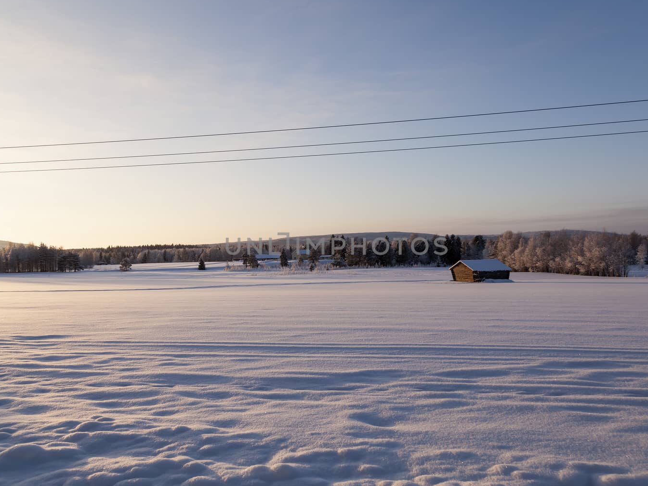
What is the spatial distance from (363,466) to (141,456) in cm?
175

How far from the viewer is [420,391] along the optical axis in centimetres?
464

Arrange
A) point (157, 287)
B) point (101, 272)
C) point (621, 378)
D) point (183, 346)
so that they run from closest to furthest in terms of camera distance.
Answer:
point (621, 378)
point (183, 346)
point (157, 287)
point (101, 272)

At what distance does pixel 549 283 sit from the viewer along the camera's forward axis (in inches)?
1316

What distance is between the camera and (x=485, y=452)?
3137 mm

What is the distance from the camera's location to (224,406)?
14.1 feet

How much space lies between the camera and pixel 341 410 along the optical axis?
411 centimetres

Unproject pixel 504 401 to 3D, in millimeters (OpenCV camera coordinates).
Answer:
(1939, 1713, 4250)

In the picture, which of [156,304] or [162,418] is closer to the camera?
[162,418]

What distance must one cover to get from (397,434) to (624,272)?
217ft

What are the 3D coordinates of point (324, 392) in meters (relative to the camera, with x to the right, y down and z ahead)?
(0.01, 1.77, 4.72)

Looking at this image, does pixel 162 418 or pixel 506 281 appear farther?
pixel 506 281

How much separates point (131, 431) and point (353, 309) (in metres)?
10.0

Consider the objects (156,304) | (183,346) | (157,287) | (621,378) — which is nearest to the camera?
(621,378)

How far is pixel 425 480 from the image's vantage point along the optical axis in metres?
2.75

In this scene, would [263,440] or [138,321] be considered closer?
[263,440]

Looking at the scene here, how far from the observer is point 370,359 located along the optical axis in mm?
6210

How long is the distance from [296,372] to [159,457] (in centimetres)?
259

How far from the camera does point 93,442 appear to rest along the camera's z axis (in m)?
3.48

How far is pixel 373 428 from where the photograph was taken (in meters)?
3.63

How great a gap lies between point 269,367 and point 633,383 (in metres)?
4.70

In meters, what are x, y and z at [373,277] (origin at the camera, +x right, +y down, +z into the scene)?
(6.12, 4.31, 48.93)

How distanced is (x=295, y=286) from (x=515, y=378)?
26677mm
